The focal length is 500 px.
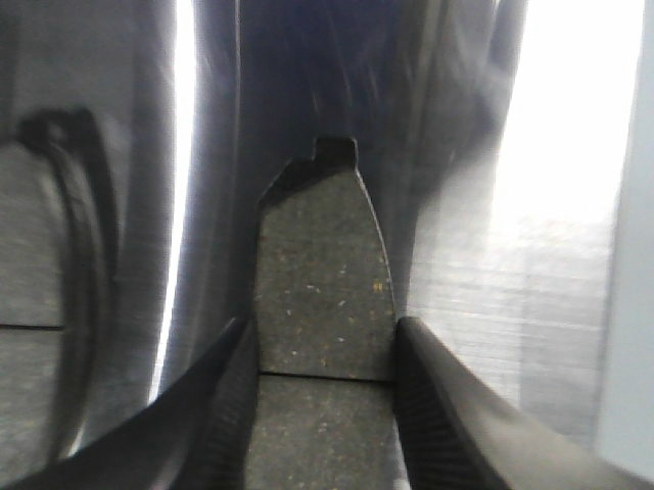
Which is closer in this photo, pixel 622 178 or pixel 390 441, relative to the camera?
pixel 390 441

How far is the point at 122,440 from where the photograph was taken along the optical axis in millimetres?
69

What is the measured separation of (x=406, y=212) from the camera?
154mm

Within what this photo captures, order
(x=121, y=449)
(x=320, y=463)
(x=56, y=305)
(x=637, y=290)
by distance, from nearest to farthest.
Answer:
(x=121, y=449) → (x=320, y=463) → (x=56, y=305) → (x=637, y=290)

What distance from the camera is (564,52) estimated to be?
0.15 m

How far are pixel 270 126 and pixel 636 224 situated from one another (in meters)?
0.12

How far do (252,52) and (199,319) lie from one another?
8.3 centimetres

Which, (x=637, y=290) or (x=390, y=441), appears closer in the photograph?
(x=390, y=441)

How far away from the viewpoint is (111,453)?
6.5 cm

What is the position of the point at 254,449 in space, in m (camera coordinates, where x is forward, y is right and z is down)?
(0.114, -0.016, 0.049)

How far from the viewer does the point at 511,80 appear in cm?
15.4

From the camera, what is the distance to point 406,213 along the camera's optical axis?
0.15 meters

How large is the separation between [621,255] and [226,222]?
0.12 m

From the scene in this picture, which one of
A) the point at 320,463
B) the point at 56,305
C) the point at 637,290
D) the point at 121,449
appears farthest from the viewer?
the point at 637,290

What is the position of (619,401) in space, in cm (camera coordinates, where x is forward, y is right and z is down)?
(16.9, 9.8, 5.7)

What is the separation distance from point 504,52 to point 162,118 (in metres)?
0.11

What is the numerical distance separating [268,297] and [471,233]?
0.07m

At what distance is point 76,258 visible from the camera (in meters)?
0.15

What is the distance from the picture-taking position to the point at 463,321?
15.2cm

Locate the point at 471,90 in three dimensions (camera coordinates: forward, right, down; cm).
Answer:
(15.5, 4.5, -4.3)

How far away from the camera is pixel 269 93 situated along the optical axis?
0.15 m

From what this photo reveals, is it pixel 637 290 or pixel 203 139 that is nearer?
pixel 203 139

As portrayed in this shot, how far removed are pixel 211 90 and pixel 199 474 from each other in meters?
0.12
